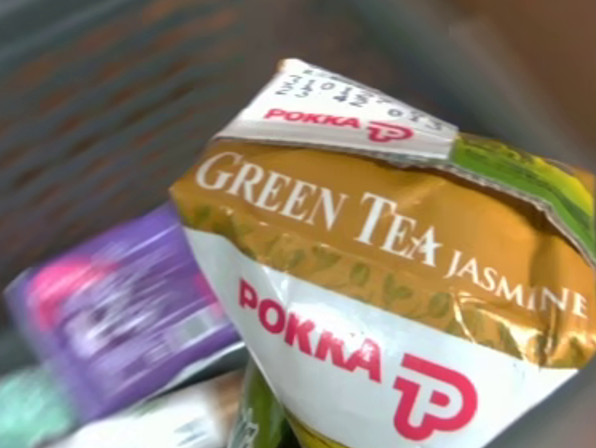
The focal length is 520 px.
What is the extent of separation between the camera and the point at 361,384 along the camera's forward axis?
63 mm

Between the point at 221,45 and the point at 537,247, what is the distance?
545 millimetres

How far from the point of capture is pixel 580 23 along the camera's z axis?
50.8 cm

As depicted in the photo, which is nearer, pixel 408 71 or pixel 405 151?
pixel 405 151

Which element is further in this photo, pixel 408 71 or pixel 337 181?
pixel 408 71

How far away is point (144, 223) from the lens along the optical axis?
0.400 m

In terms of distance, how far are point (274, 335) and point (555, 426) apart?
1.554ft

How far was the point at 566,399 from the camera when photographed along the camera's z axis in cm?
45.0

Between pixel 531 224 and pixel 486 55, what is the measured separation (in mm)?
588

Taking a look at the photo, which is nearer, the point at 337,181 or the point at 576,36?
the point at 337,181

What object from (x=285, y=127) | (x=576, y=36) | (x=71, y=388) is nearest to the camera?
(x=285, y=127)

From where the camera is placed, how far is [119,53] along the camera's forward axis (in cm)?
54.7

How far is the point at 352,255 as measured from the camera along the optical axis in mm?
65

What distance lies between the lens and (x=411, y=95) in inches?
22.23

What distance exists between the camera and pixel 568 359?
0.060 metres

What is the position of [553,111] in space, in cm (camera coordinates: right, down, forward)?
(29.0, -12.8, 56.8)

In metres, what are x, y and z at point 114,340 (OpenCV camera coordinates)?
(-0.125, 0.080, 0.364)

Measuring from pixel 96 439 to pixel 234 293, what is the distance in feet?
1.157

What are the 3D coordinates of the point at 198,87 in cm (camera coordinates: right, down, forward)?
(-9.8, -13.6, 54.0)

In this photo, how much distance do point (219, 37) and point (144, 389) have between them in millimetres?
375

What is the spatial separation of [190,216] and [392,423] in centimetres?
3.8

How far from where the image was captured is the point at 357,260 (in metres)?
0.064

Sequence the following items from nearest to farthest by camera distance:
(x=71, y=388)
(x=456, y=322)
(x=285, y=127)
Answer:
(x=456, y=322), (x=285, y=127), (x=71, y=388)
